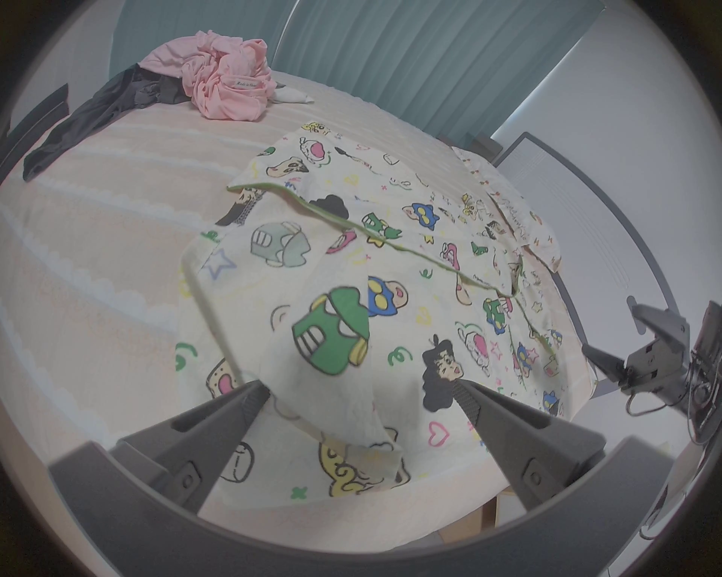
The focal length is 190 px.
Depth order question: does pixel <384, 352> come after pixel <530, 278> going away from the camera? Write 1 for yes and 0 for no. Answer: 0
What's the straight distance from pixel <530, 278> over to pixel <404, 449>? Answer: Best guess: 431 mm.
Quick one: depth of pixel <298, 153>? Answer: The depth is 211 mm.
